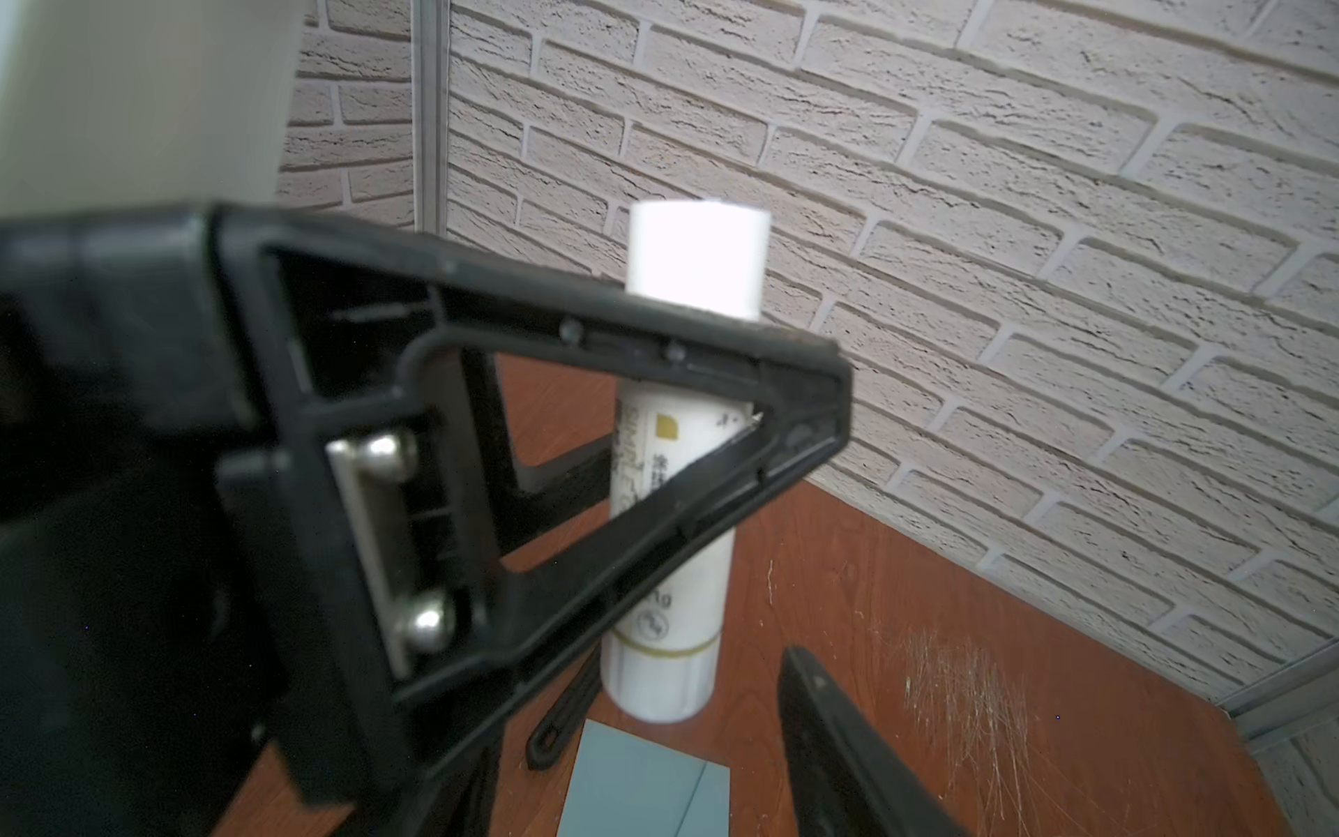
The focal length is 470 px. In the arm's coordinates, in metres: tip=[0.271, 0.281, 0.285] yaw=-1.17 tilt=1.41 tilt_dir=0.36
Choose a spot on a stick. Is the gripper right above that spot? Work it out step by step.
Stick: pixel (670, 637)
Going straight down, the gripper lands at: (636, 676)
Gap right in the picture ≈ 0.004 m
Gap up in the picture ≈ 0.001 m
Picture right, in the arm's axes = (cos(yaw), sin(yaw)) = (cos(-1.17), sin(-1.17)) = (0.390, -0.921)
Picture up, in the arm's axes = (-sin(yaw), cos(yaw)) = (0.921, 0.390)
Move = gap right × picture right + gap up × picture up = 0.004 × (0.390, -0.921) + 0.001 × (0.921, 0.390) = (0.002, -0.003) m
Goal = tip + move = (0.271, 0.281) + (0.002, -0.003) = (0.273, 0.278) m
Length of the move = √(0.002² + (-0.003)²) = 0.004 m
Lined up (within 0.02 m)? 0.004 < 0.02, so yes
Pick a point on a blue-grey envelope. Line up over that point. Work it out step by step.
Blue-grey envelope: pixel (646, 783)
Going straight down, the gripper lands at: (636, 676)
Gap right in the picture ≈ 0.070 m
Gap up in the picture ≈ 0.073 m (as if seen from straight overhead; perspective puts the point's pixel below the landing spot)
Picture right, in the arm's axes = (cos(yaw), sin(yaw)) = (cos(-1.17), sin(-1.17)) = (0.390, -0.921)
Picture up, in the arm's axes = (-sin(yaw), cos(yaw)) = (0.921, 0.390)
Move = gap right × picture right + gap up × picture up = 0.070 × (0.390, -0.921) + 0.073 × (0.921, 0.390) = (0.095, -0.036) m
Goal = tip + move = (0.271, 0.281) + (0.095, -0.036) = (0.366, 0.245) m
Length of the move = √(0.095² + (-0.036)²) = 0.102 m
Lined up already (within 0.02 m)? 0.102 ≥ 0.02, so no
